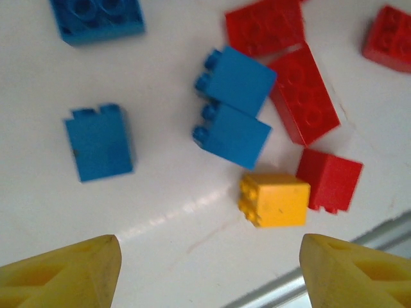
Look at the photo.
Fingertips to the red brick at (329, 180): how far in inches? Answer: About 4.9in
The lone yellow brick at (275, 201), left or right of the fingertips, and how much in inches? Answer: Right 1.8in
